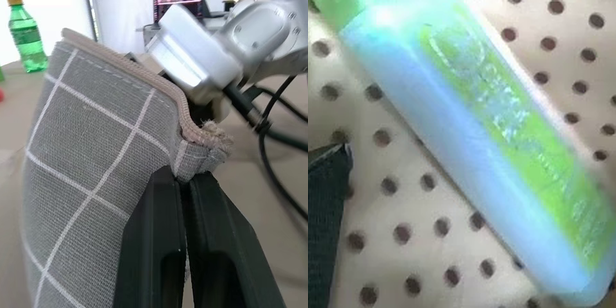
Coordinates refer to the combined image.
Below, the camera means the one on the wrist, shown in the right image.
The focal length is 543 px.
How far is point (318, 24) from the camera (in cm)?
10.1
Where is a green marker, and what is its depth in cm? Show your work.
Position in the image: (433, 63)
Edge pixels: (390, 99), (482, 25)
Span in the image = √((482 − 390)² + (99 − 25)²) = 118 px
Actual span ≈ 2.3 cm
Distance from the camera = focal length × actual span / span in the image = 543 × 2.3 / 118 = 10.6 cm
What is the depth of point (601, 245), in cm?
12.1
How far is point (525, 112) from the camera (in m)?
0.110
